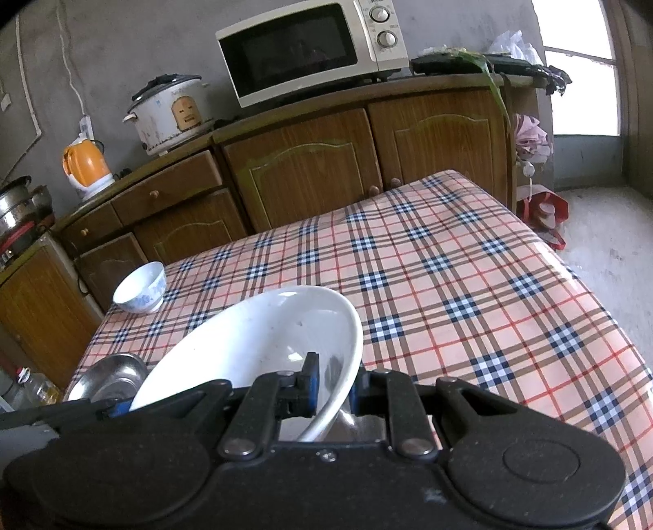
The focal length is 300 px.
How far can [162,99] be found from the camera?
2.288 feet

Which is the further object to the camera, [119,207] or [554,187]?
[554,187]

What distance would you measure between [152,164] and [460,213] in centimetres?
77.5

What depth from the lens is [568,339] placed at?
26.2cm

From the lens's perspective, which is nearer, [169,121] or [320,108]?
[320,108]

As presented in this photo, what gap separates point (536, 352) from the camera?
0.271 metres

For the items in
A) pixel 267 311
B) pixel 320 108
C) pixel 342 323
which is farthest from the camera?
pixel 320 108

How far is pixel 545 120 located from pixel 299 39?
1.166 m

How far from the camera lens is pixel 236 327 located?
0.190 m

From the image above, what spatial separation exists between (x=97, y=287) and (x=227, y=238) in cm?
62.4

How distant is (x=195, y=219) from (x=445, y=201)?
66.1cm

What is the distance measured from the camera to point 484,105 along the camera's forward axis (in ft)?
1.962

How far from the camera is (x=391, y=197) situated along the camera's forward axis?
645mm

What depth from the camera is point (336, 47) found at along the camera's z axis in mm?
589

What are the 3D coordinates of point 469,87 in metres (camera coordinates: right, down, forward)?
(0.350, -0.488, 0.573)

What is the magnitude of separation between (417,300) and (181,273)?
516 mm

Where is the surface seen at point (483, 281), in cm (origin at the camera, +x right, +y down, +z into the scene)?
(21.2, -0.6, 37.7)

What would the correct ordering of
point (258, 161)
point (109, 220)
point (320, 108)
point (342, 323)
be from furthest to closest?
point (109, 220)
point (258, 161)
point (320, 108)
point (342, 323)

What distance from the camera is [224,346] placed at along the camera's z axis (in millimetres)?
187

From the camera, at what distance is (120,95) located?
0.907 m

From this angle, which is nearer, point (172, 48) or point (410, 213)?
point (410, 213)

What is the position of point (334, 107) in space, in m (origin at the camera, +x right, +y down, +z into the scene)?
(0.016, -0.419, 0.628)

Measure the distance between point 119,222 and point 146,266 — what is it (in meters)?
0.356
